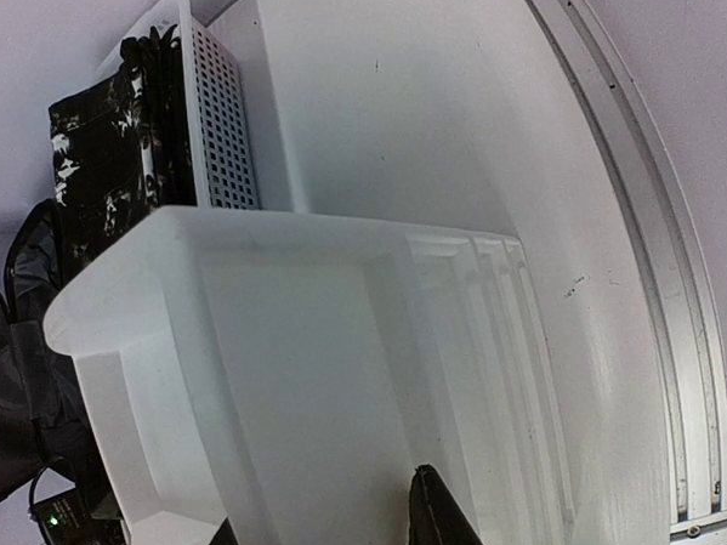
Operator: From this vantage point, how far off is the aluminium rail @ x=648, y=289? I need it in centimetres. Number only.
Robot: 23.9
Operator: Where along the depth axis is the white perforated basket @ x=217, y=119, counting from the camera? I need it in centimetres. Number only.
Robot: 33.8
Operator: Work out whether the spot at pixel x=362, y=183 or the spot at pixel x=670, y=194 is the more distant one.
Robot: spot at pixel x=362, y=183
Operator: So how far away from us is the spot at pixel x=83, y=501 in this picture? I need it in centimetres. Number only.
Robot: 26.4
Operator: Could you work out the distance between the aluminium rail @ x=648, y=289 and the white perforated basket @ x=217, y=119? I need it in centimetres. Number only.
Robot: 36.8
Operator: Which would the camera see as farther away: the spot at pixel x=700, y=295 or the spot at pixel x=346, y=22?
Robot: spot at pixel x=346, y=22
Operator: Give the depth of the spot at pixel x=421, y=18 relative to the camera. I need it in centimetres. Number only.
Robot: 30.4
Operator: Compute the depth of the spot at pixel x=338, y=162 in camera coordinates. I need it in centimetres. Number only.
Robot: 35.1
